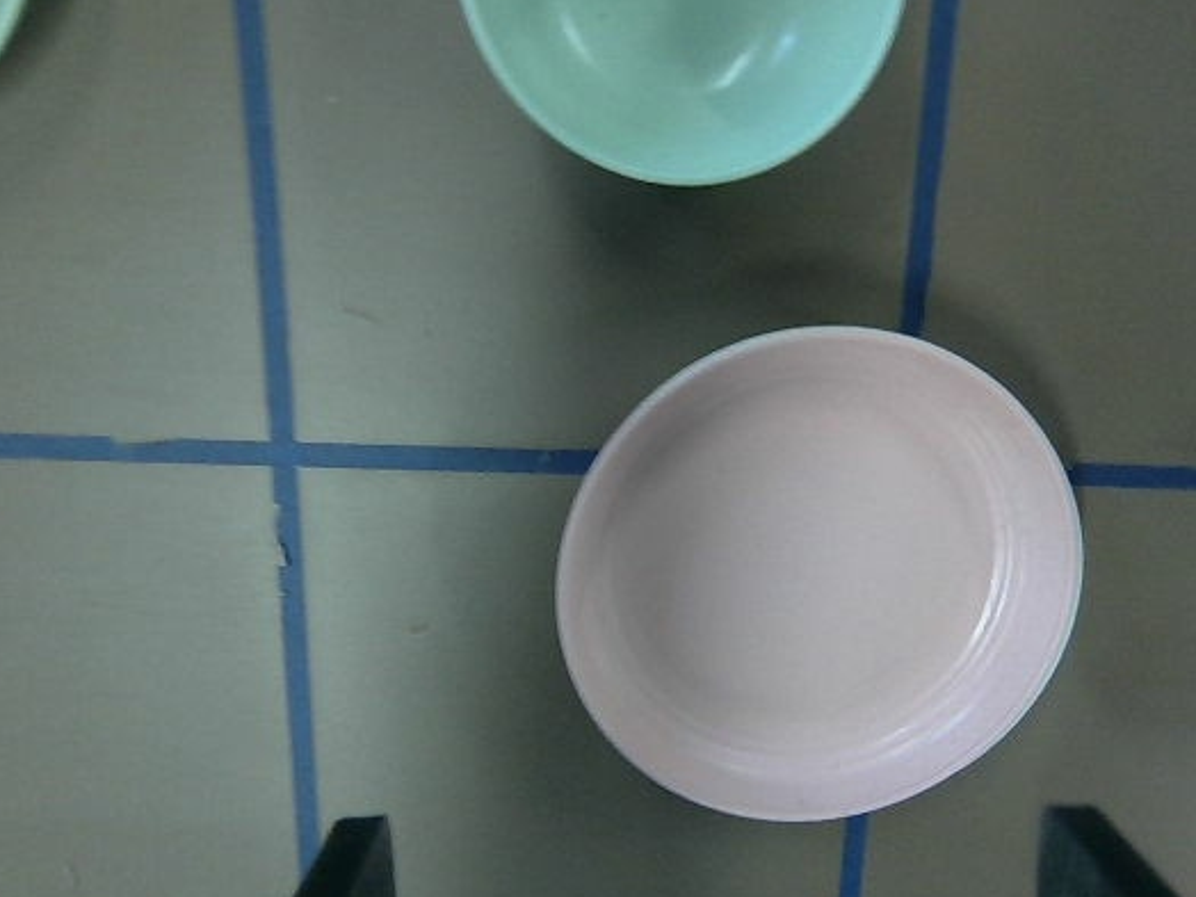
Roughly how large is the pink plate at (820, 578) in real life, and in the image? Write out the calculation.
Actual span: about 21.9 cm
Edge pixels: (581, 690), (1052, 454)
Apparent span = sqrt((1052 - 581)^2 + (690 - 454)^2) = 527 px
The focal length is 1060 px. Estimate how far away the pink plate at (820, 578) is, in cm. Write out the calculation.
Depth = focal length * actual span / apparent span = 1060 * 21.9 / 527 = 44.0 cm
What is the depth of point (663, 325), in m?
0.435
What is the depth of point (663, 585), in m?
0.454
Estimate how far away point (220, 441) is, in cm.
43.9
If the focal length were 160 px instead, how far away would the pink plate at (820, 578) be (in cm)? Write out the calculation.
Depth = focal length * actual span / apparent span = 160 * 21.9 / 527 = 6.6 cm
